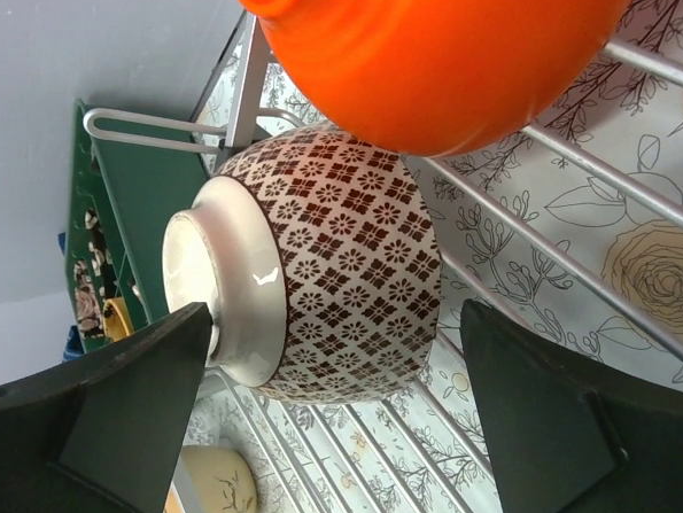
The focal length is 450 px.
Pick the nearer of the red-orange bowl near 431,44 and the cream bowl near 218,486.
The red-orange bowl, it seems.
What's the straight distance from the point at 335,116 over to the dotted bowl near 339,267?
Close to 4.3 cm.
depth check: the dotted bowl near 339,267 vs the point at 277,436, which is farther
Farther: the point at 277,436
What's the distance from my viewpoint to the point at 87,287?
53.6 cm, roughly.
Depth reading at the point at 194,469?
36.9 cm, roughly.
